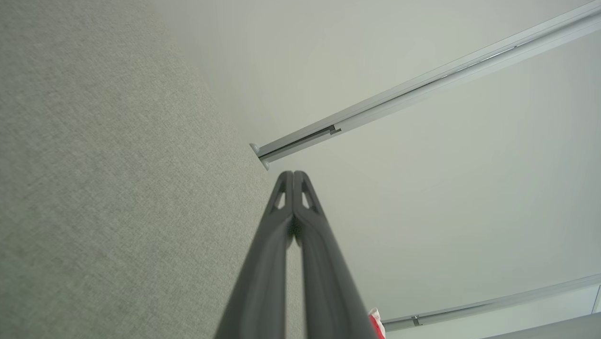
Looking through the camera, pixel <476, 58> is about 58cm away.
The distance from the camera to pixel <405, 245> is 90cm.
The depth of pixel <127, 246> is 16cm.
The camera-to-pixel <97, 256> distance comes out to 15cm.
